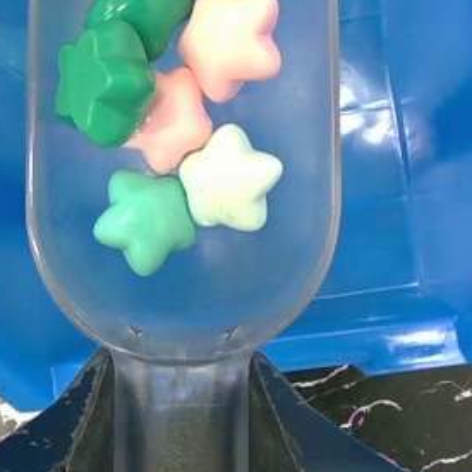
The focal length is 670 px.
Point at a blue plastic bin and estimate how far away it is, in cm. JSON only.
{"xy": [455, 227], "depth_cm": 19.7}
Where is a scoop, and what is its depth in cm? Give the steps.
Pixel: (189, 287)
Edges: (40, 271), (325, 271)
Size in pixels = 325 - 40 = 285 px
Actual size ~ 5.1 cm
Distance from the camera = focal length * actual size / size in pixels = 670 * 5.1 / 285 = 12.0 cm
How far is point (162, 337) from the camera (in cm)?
11.8
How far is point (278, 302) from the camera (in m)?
0.12
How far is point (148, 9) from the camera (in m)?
0.11
